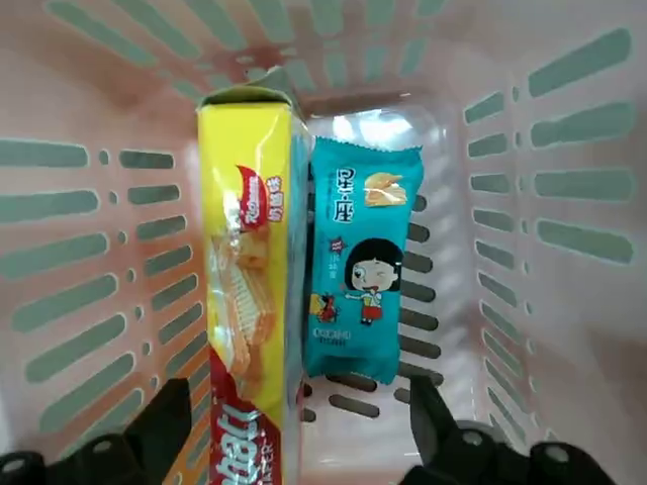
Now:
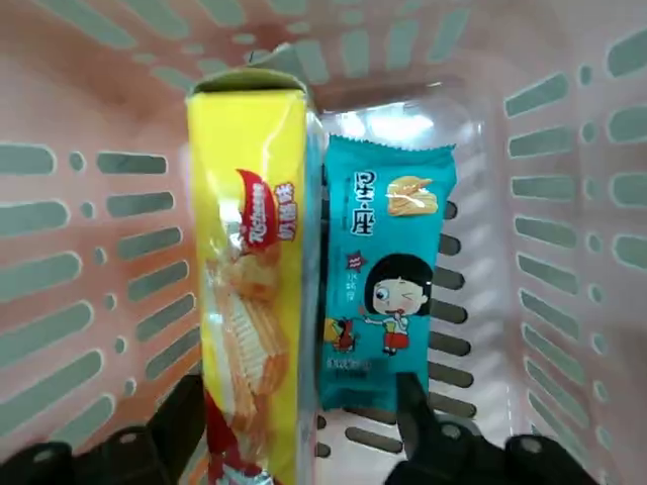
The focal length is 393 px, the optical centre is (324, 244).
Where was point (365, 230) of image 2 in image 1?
[345, 218]
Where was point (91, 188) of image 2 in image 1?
[115, 180]
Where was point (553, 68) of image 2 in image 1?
[494, 86]
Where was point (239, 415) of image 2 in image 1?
[236, 362]
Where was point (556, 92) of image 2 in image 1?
[497, 105]
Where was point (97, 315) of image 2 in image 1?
[121, 285]
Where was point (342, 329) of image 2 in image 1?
[325, 303]
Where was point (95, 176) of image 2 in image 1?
[118, 170]
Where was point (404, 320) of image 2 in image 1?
[379, 295]
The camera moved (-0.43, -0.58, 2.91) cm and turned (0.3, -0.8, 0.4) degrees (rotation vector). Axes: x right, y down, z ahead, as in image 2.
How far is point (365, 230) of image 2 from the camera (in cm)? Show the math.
Same point in image 1: (345, 218)
Lens distortion: small
Without the rotation = (345, 218) rotated by (-0.3, 0.8, -0.4) degrees = (350, 220)
Shift in x = 350 - 365 = -15 px
Pixels from centre = 350 - 324 = 26 px
Depth = (focal length · move right - pixels from centre · move ahead) / shift = (393 · (-0.43) - 26 · 2.91) / (-15) = (-168.99 - 75.66) / (-15) = -244.65 / (-15) = 16.3 cm
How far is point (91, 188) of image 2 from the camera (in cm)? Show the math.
Same point in image 1: (115, 180)
Lens distortion: small
Without the rotation = (115, 180) rotated by (-0.3, 0.8, -0.4) degrees = (122, 184)
Shift in x = 122 - 91 = 31 px
Pixels from centre = 122 - 324 = -202 px
Depth = (focal length · move right - pixels from centre · move ahead) / shift = (393 · (-0.43) - (-202) · 2.91) / 31 = (-168.99 - (-587.82)) / 31 = 418.83 / 31 = 13.5 cm
